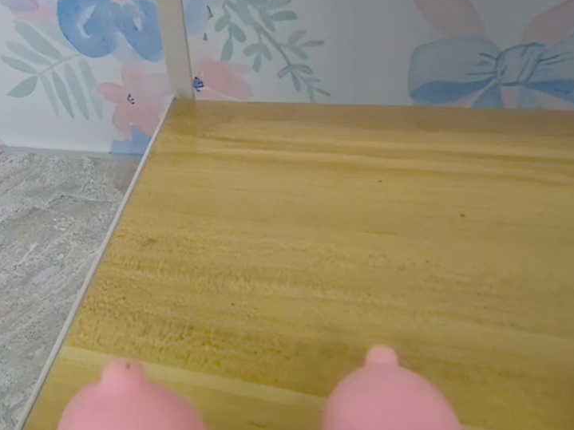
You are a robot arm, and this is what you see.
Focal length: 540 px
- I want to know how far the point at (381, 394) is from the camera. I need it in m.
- about 0.126 meters
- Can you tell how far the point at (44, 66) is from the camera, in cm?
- about 48.1 centimeters
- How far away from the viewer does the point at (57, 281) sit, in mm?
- about 387 millimeters
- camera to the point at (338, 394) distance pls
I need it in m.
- about 0.129 meters
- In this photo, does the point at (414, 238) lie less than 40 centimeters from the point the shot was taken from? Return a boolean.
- true
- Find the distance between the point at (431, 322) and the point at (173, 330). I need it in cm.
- about 7.5 centimeters
